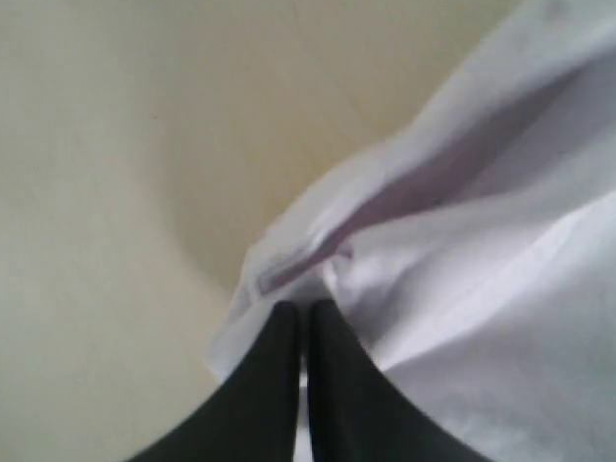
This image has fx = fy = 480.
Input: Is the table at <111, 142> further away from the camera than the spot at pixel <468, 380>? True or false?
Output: True
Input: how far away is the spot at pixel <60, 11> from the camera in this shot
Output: 19.4 centimeters
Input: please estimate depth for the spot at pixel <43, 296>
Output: 20.4 centimeters
